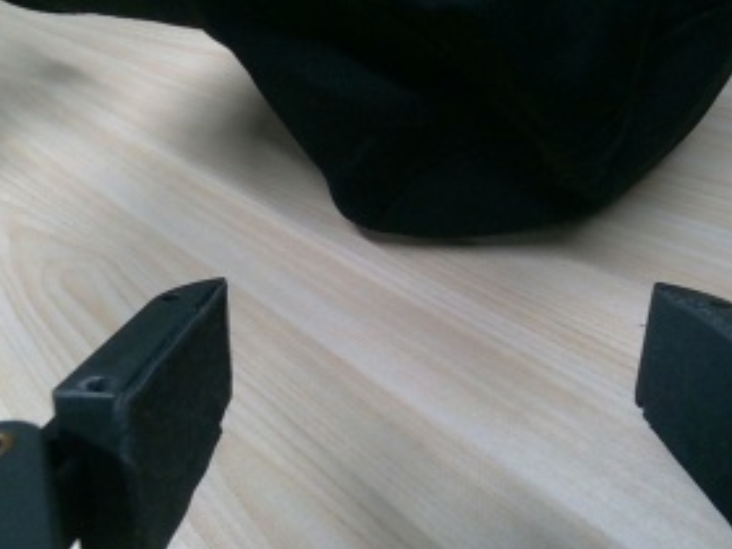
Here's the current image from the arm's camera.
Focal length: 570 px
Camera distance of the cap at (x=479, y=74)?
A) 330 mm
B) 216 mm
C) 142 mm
C
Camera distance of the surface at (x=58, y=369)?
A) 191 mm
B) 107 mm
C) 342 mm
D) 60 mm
A
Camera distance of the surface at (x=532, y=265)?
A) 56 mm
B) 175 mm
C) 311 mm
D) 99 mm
B
